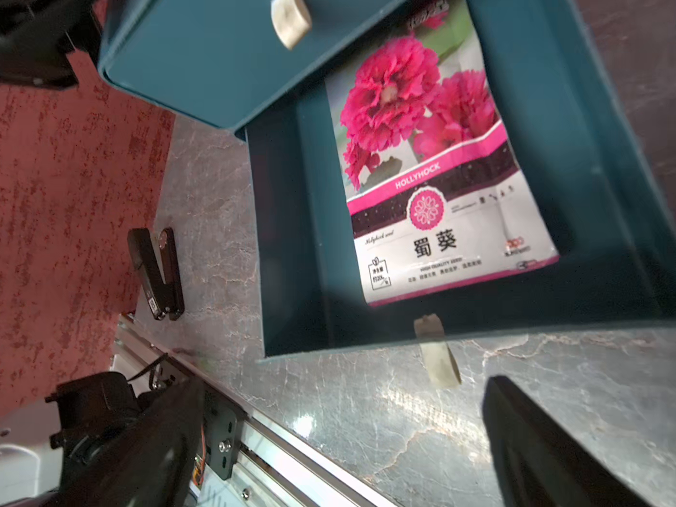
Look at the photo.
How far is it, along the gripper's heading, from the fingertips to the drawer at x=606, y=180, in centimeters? Approximately 8 cm.
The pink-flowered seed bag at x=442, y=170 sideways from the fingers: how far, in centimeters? 6 cm right, more or less.
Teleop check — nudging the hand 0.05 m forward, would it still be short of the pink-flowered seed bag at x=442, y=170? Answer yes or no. Yes
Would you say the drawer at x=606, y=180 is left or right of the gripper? Hmm, right.
